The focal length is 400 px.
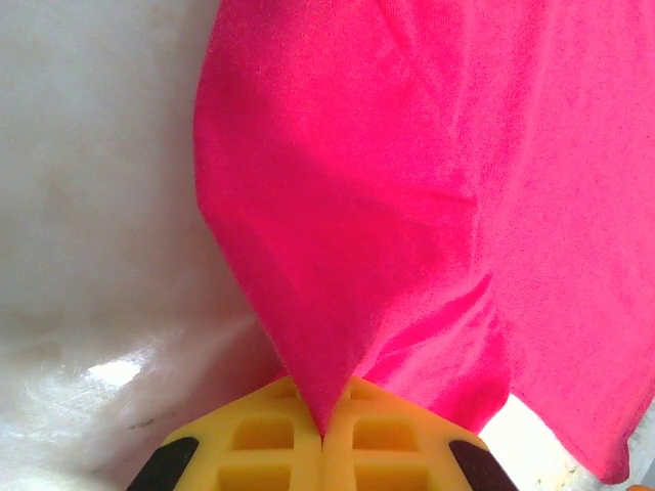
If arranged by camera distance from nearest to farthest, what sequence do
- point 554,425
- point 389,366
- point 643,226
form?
point 389,366
point 643,226
point 554,425

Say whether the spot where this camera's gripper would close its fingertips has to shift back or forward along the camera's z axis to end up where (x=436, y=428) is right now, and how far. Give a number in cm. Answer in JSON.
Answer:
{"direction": "back", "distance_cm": 2.6}

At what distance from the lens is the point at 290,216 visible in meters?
0.11

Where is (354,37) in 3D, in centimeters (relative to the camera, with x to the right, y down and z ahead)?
(0.9, -5.6, 10.5)

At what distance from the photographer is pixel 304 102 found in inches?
3.96

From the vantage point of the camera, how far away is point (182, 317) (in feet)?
0.34

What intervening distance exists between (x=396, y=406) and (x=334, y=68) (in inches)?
3.26

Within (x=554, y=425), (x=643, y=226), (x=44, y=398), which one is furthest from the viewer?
(x=554, y=425)

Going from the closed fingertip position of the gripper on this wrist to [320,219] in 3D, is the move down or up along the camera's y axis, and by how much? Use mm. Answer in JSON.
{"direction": "up", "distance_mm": 43}

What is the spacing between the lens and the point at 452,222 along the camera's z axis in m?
0.14

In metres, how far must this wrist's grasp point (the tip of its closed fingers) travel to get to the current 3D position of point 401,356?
0.06

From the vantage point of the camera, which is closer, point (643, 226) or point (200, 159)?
point (200, 159)

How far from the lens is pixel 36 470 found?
0.304 feet

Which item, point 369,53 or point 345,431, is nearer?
point 345,431

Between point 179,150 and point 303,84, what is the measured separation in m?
0.03

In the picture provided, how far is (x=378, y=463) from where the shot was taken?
0.06 metres

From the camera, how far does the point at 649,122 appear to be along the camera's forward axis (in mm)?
222

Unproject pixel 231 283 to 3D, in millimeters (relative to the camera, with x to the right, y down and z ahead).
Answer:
(-24, 9, 108)

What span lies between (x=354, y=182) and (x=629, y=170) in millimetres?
202

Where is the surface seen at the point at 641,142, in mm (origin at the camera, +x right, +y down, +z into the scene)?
(181, -60, 224)

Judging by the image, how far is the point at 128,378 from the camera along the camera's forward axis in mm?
99

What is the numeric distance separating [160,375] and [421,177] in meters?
0.10

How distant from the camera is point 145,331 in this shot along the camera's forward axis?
0.10 metres

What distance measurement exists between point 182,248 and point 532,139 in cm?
14.8

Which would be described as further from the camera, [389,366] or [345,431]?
[389,366]

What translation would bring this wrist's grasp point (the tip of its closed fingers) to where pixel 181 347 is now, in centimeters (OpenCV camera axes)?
(-3.7, -0.9, 1.1)

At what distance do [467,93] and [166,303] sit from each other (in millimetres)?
117
